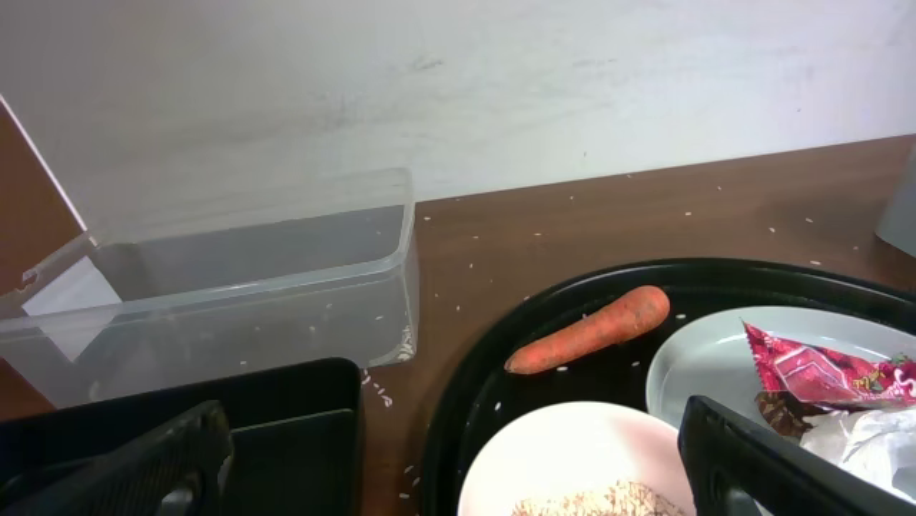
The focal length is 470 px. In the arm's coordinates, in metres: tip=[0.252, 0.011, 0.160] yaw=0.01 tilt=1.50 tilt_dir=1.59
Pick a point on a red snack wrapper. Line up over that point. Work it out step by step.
Red snack wrapper: at (832, 379)
Spot straight below the gripper: below the image
Error right in the image ≈ 0.186 m
Error up in the image ≈ 0.118 m
Image right, in the arm's axes = (cos(yaw), sin(yaw)) = (cos(0.01), sin(0.01)) = (1.000, 0.010)
Image up, in the arm's axes = (-sin(yaw), cos(yaw)) = (-0.010, 1.000)
Move = error right * image right + error up * image up = 0.186 * (1.000, 0.010) + 0.118 * (-0.010, 1.000) = (0.185, 0.120) m
Target = tip + move = (0.252, 0.011) + (0.185, 0.120) = (0.437, 0.131) m
Length of the move = sqrt(0.185^2 + 0.120^2) = 0.221 m
Lined up already (within 0.02 m)? 0.221 >= 0.02, so no
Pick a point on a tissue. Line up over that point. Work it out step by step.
Tissue: at (863, 442)
Spot straight below the gripper: below the image
Error right in the image ≈ 0.171 m
Error up in the image ≈ 0.076 m
Image right, in the arm's axes = (cos(yaw), sin(yaw)) = (cos(0.01), sin(0.01)) = (1.000, 0.010)
Image up, in the arm's axes = (-sin(yaw), cos(yaw)) = (-0.010, 1.000)
Move = error right * image right + error up * image up = 0.171 * (1.000, 0.010) + 0.076 * (-0.010, 1.000) = (0.170, 0.078) m
Target = tip + move = (0.252, 0.011) + (0.170, 0.078) = (0.422, 0.089) m
Length of the move = sqrt(0.170^2 + 0.078^2) = 0.187 m
Lined up already (within 0.02 m)? 0.187 >= 0.02, so no
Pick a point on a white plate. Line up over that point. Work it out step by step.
White plate: at (580, 445)
Spot straight below the gripper: below the image
Error right in the image ≈ 0.044 m
Error up in the image ≈ 0.092 m
Image right, in the arm's axes = (cos(yaw), sin(yaw)) = (cos(0.01), sin(0.01)) = (1.000, 0.010)
Image up, in the arm's axes = (-sin(yaw), cos(yaw)) = (-0.010, 1.000)
Move = error right * image right + error up * image up = 0.044 * (1.000, 0.010) + 0.092 * (-0.010, 1.000) = (0.043, 0.092) m
Target = tip + move = (0.252, 0.011) + (0.043, 0.092) = (0.295, 0.103) m
Length of the move = sqrt(0.043^2 + 0.092^2) = 0.102 m
Lined up already (within 0.02 m)? 0.102 >= 0.02, so no
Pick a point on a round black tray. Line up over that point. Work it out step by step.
Round black tray: at (710, 285)
Spot straight below the gripper: below the image
Error right in the image ≈ 0.185 m
Error up in the image ≈ 0.249 m
Image right, in the arm's axes = (cos(yaw), sin(yaw)) = (cos(0.01), sin(0.01)) = (1.000, 0.010)
Image up, in the arm's axes = (-sin(yaw), cos(yaw)) = (-0.010, 1.000)
Move = error right * image right + error up * image up = 0.185 * (1.000, 0.010) + 0.249 * (-0.010, 1.000) = (0.183, 0.251) m
Target = tip + move = (0.252, 0.011) + (0.183, 0.251) = (0.435, 0.262) m
Length of the move = sqrt(0.183^2 + 0.251^2) = 0.311 m
Lined up already (within 0.02 m)? 0.311 >= 0.02, so no
